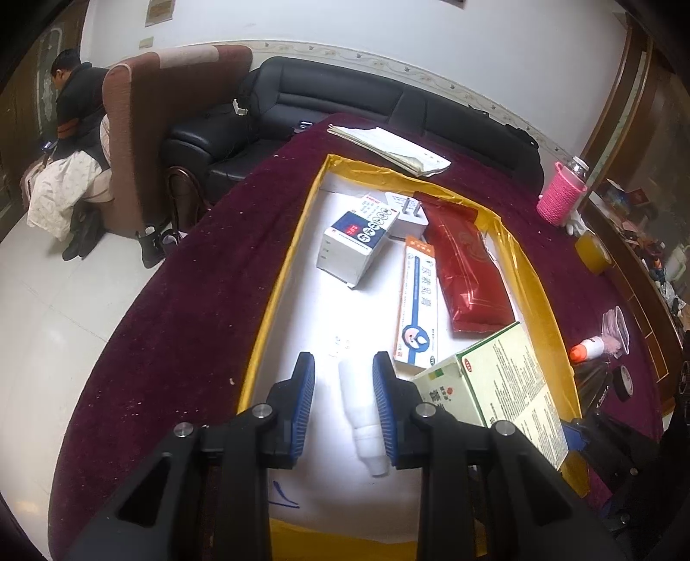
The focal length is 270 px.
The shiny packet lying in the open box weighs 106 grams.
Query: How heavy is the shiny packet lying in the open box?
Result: It weighs 106 grams.
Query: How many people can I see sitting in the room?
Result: There is one person sitting in the room.
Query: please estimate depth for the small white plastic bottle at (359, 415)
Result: 13 cm.
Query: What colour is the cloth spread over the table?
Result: The cloth is a dark maroon purple.
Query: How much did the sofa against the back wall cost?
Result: Can't tell from the photo.
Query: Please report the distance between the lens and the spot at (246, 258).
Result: 19 cm.
